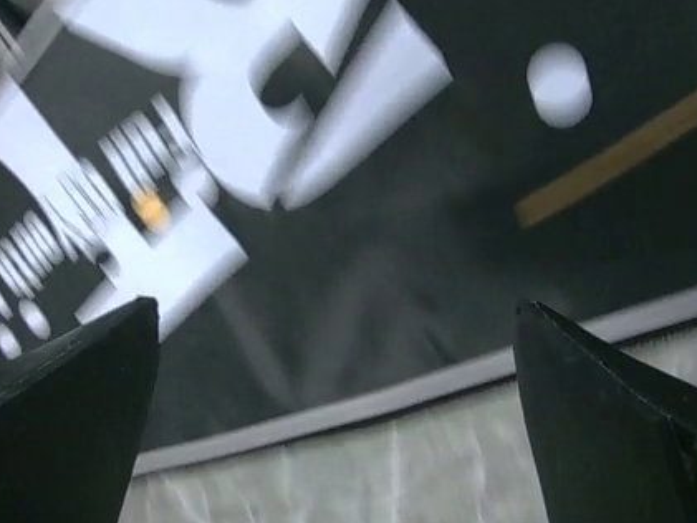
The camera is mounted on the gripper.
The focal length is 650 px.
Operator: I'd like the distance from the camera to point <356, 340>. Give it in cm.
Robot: 21.4
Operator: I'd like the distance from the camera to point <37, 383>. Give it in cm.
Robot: 9.5
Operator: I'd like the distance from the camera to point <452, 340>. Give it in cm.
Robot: 20.1
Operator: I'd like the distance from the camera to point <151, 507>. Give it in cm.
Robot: 33.7
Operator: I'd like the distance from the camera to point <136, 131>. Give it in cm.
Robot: 21.9
